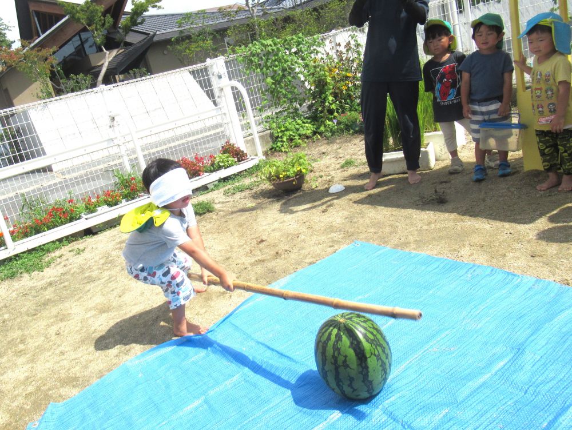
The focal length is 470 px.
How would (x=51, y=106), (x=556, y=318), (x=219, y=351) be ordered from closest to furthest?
1. (x=556, y=318)
2. (x=219, y=351)
3. (x=51, y=106)

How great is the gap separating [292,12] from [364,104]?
49.8 ft

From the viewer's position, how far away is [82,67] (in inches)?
827

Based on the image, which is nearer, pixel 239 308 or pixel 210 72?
pixel 239 308

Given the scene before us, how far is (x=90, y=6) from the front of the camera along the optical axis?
671 inches

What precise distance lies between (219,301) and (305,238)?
3.92 feet

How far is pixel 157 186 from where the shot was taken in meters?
2.99

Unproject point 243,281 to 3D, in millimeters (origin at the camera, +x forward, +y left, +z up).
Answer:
(4051, 363, -571)

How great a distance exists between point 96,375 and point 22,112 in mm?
5223

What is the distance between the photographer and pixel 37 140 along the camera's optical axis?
722 cm

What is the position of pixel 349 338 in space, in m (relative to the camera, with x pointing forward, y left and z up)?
(2.19, -0.30, -0.58)

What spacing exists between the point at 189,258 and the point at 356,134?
565 centimetres

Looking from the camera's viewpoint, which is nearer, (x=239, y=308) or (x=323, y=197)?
(x=239, y=308)

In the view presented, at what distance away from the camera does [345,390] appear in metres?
2.22

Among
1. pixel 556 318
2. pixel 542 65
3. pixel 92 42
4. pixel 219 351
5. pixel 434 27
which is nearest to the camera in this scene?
pixel 556 318

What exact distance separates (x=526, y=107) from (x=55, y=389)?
4.67 m

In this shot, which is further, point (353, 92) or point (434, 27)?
point (353, 92)

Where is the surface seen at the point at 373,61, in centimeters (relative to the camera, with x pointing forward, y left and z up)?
(504, -94, 165)

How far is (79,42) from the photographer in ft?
68.5

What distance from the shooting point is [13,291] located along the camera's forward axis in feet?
16.6

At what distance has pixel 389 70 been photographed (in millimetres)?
4977

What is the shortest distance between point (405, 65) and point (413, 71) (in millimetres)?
103

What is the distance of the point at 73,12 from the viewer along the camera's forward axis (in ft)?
55.0
